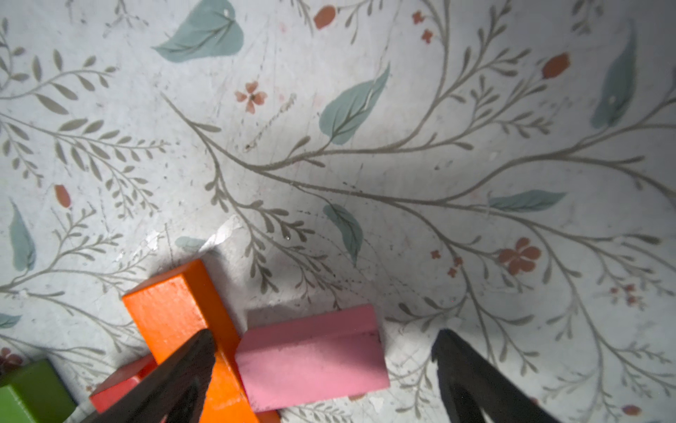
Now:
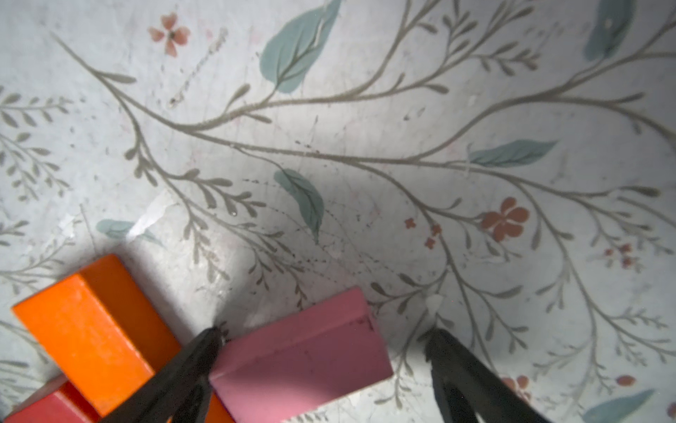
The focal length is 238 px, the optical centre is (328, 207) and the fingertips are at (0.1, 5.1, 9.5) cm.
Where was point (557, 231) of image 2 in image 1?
[566, 268]
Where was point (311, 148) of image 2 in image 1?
[355, 189]
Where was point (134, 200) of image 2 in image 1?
[208, 222]
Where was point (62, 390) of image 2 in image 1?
[138, 375]
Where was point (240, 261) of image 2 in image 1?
[289, 277]
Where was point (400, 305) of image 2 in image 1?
[423, 324]
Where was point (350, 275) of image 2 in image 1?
[381, 295]
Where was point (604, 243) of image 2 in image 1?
[610, 282]
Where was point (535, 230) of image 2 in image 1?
[546, 267]
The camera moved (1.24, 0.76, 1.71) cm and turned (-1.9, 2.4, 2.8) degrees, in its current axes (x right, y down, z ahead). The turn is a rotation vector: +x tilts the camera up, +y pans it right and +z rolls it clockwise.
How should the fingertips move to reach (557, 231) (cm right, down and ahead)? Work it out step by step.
Match in image 1: (566, 268)
Lens distortion: small, but non-square pixels can throw off triangulation
Depth by eye ≈ 8.8 cm
Right of the camera = (x - centre x) · depth / focal length = (557 - 328) · 8.8 / 238 = 8.5 cm
Down from the camera = (y - centre y) · depth / focal length = (231 - 207) · 8.8 / 238 = 0.9 cm
Offset = (right, down, depth) - fingertips = (8.5, 0.9, 8.8) - (0.1, 5.1, 9.5) = (8.4, -4.2, -0.7) cm
Between the fingers? no
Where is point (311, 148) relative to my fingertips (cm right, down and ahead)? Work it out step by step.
Match in image 1: (355, 189)
Lens distortion: small
Without the rotation = (355, 189) rotated by (1.9, -2.4, -2.8) degrees = (344, 180)
Shift in x = 344 - 311 = 33 px
Pixels from centre = 344 - 328 = 16 px
Depth = (focal length · move right - pixels from centre · move ahead) / shift = (238 · 1.24 - 16 · 1.71) / 33 = (295.12 - 27.36) / 33 = 267.76 / 33 = 8.1 cm
Right of the camera = (x - centre x) · depth / focal length = (311 - 328) · 8.1 / 238 = -0.6 cm
Down from the camera = (y - centre y) · depth / focal length = (148 - 207) · 8.1 / 238 = -2.0 cm
Offset = (right, down, depth) - fingertips = (-0.6, -2.0, 8.1) - (0.1, 5.1, 9.5) = (-0.7, -7.1, -1.4) cm
Between the fingers? no
